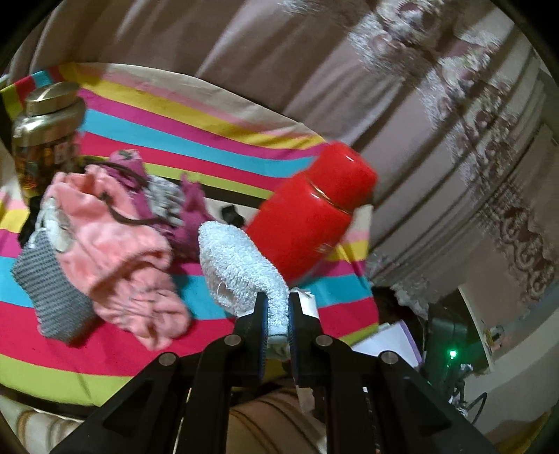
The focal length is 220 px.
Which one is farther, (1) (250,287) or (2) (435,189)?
(2) (435,189)

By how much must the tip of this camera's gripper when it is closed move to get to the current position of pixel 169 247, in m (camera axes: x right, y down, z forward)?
(-0.111, -0.027, 0.073)

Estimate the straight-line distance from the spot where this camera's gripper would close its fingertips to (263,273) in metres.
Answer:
0.019

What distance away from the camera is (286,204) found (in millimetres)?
267

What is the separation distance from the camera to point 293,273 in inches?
12.66

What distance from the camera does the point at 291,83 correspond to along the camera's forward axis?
0.506 m

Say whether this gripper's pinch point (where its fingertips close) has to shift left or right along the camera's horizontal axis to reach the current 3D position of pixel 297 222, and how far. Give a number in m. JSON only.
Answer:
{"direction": "right", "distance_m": 0.026}

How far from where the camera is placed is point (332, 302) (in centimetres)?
37.0

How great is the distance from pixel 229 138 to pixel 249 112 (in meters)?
0.096

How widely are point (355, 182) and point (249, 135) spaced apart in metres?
0.452

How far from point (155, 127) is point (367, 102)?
0.602 meters

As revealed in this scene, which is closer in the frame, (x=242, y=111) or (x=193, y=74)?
(x=193, y=74)

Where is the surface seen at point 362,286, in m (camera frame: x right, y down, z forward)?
(0.200, 0.107, 0.461)

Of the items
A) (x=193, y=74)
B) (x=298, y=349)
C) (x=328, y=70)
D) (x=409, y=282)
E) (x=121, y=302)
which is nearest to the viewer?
(x=298, y=349)

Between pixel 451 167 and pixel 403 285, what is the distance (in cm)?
128.2

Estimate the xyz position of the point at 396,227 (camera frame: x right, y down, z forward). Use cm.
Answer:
(64.8, -6.7, 102.5)

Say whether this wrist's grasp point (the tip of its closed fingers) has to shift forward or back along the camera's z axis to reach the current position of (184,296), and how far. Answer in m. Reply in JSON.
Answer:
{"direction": "forward", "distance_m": 0.103}

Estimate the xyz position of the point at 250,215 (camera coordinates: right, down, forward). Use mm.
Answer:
(-50, -47, 410)

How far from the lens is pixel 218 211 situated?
0.366 metres

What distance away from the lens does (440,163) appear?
672 millimetres

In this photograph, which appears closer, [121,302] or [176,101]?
[121,302]

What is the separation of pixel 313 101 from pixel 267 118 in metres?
0.154

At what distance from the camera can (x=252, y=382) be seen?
65 millimetres

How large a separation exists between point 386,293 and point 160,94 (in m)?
2.107

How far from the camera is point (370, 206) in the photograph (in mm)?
491

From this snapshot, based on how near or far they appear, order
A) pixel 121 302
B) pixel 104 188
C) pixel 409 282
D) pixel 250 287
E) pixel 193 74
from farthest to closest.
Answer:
pixel 409 282
pixel 193 74
pixel 104 188
pixel 121 302
pixel 250 287

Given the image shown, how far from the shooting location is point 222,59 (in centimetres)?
38.9
